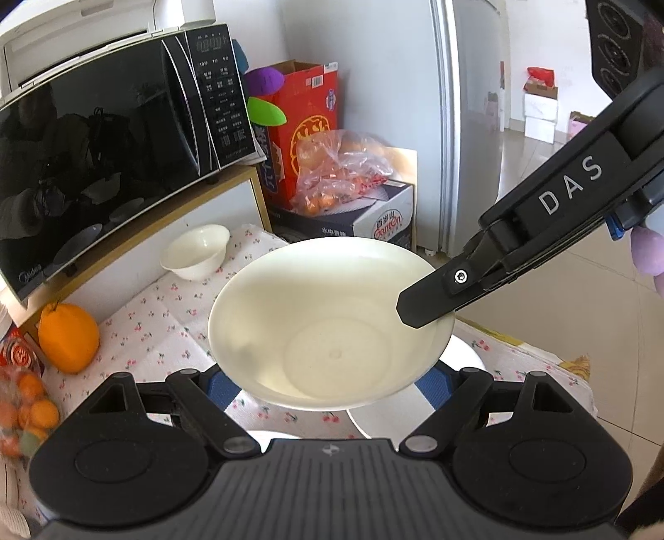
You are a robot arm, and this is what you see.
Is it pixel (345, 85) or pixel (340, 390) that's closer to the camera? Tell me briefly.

The nearer to the camera, of pixel (345, 85) and pixel (340, 390), is pixel (340, 390).

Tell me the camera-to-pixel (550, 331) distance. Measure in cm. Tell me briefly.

Along the camera's viewing axis, pixel (550, 331) is 65.9 cm out.

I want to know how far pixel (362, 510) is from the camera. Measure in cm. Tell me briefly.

The distance between the lens and pixel (362, 510) is 4.3 cm.

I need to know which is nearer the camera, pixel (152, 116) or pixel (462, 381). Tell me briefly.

Of pixel (152, 116) and pixel (462, 381), the lower depth value goes to pixel (462, 381).

